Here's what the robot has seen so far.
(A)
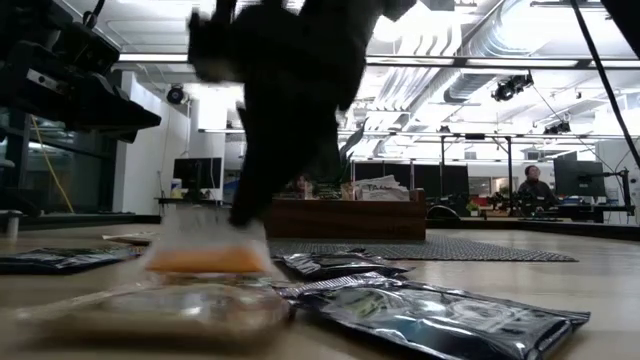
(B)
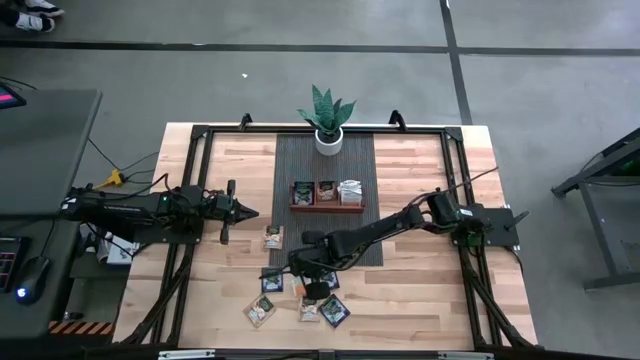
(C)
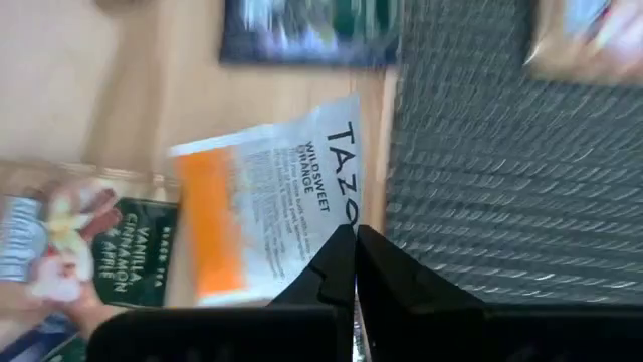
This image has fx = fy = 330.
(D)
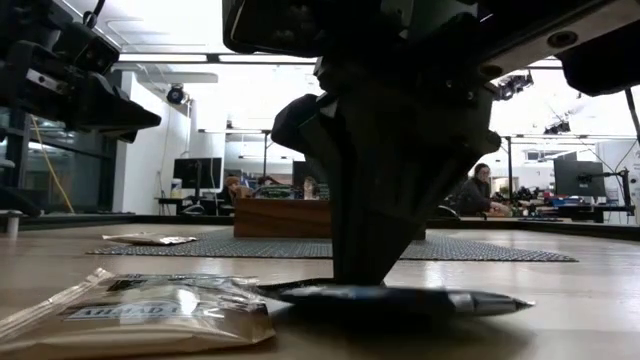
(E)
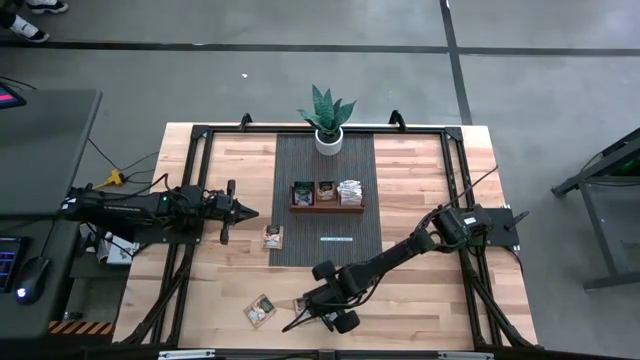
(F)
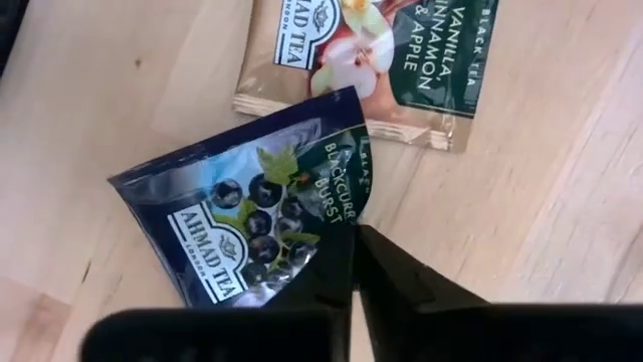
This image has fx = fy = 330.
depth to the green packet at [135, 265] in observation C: 14.1cm
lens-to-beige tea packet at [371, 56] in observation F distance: 8.8cm
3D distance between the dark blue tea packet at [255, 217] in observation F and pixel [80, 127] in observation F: 5.6cm
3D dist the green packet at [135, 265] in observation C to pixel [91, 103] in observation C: 7.7cm
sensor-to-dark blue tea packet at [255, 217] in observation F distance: 9.1cm
